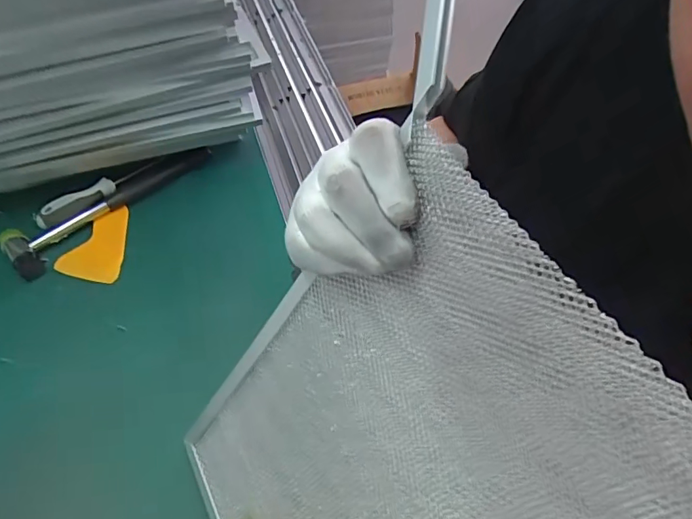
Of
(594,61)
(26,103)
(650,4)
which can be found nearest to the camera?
(650,4)

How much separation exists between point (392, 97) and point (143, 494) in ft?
3.437

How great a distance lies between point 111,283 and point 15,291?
0.305ft

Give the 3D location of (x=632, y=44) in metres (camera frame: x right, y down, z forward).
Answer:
(0.136, -0.102, 0.232)

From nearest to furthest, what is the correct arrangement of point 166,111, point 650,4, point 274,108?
point 650,4
point 166,111
point 274,108

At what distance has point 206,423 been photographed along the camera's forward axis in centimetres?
39.9

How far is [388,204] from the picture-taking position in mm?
232

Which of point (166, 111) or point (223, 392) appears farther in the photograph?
point (166, 111)

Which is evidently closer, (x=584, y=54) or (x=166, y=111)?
(x=584, y=54)

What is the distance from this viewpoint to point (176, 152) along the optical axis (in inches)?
22.33

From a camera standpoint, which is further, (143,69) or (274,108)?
(274,108)

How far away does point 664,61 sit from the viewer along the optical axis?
225 millimetres

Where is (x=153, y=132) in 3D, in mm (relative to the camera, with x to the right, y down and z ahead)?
(-208, -138, 527)

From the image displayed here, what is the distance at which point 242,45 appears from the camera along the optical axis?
1.635 ft

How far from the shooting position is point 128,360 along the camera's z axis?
0.453 m

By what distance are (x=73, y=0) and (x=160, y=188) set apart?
0.752 feet

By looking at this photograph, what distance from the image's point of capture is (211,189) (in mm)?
599

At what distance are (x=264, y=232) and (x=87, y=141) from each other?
21.0 centimetres

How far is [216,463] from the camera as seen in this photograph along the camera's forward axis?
38.9cm

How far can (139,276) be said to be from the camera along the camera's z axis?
1.725 feet

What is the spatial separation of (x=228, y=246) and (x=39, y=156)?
0.213 m

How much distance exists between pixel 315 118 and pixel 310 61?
111 mm

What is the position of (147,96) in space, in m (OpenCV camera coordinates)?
(-0.203, -0.167, 0.496)
